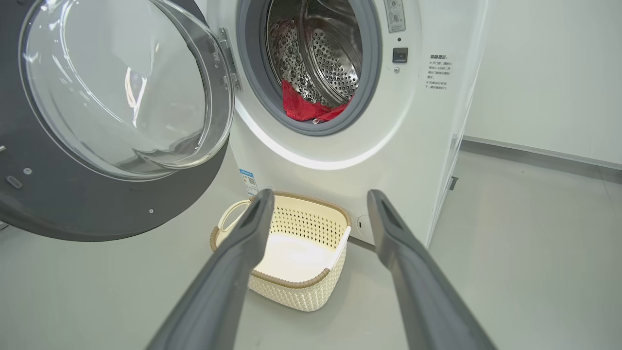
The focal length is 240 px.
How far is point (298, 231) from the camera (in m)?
0.675
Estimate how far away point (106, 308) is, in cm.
56.5
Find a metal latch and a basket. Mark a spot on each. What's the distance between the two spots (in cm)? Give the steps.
Metal latch: at (223, 33), depth ≈ 52.9 cm
Basket: at (309, 255), depth ≈ 64.7 cm
Difference across the image ≈ 55.6 cm
Depth difference = 64.7 - 52.9 = 11.8 cm
Distance = √(difference across the image² + depth difference²) = √(55.6² + 11.8²) = 56.8 cm
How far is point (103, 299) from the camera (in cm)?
58.8
